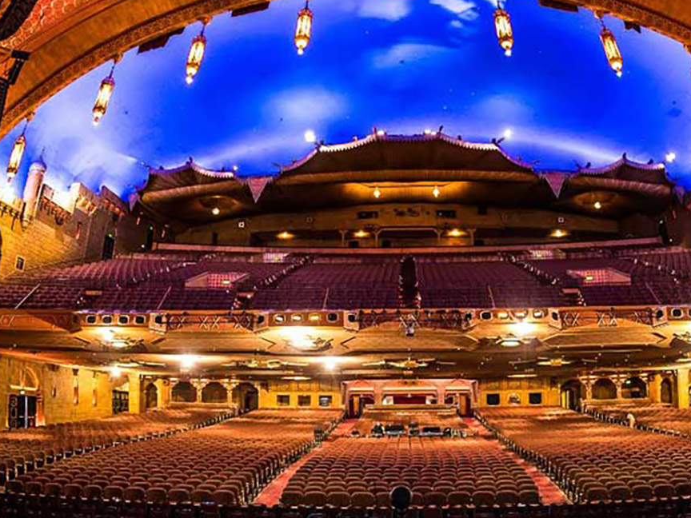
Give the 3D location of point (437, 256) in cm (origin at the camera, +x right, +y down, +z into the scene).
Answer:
(548, -17, 3468)

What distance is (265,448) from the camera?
50.4 ft

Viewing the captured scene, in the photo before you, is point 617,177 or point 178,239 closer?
point 617,177

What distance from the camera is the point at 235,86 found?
30473 mm

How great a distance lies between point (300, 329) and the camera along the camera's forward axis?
60.3 ft

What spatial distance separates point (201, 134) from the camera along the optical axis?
33.6 meters

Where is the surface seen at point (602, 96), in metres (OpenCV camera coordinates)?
(12.97, -8.23, 28.84)

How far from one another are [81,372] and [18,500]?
2275 centimetres

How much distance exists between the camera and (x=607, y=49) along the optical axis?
12776 millimetres

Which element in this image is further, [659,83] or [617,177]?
[617,177]

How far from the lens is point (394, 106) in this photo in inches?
1286

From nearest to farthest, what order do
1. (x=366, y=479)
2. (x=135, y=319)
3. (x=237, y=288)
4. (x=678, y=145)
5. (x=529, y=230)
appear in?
(x=366, y=479)
(x=135, y=319)
(x=237, y=288)
(x=678, y=145)
(x=529, y=230)

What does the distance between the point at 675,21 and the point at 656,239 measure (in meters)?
21.6

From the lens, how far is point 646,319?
55.5ft

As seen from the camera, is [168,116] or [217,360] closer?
[217,360]

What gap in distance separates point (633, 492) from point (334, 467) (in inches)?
221

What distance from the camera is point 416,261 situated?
3199cm

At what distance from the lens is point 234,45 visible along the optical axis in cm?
2854

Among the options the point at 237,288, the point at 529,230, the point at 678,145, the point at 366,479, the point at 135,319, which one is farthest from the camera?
the point at 529,230

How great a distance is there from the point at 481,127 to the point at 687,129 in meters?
10.7

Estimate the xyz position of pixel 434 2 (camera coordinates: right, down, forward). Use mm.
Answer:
(4033, -11529, 26472)

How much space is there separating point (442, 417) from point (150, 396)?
1856 cm

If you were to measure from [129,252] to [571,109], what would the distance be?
2529 cm
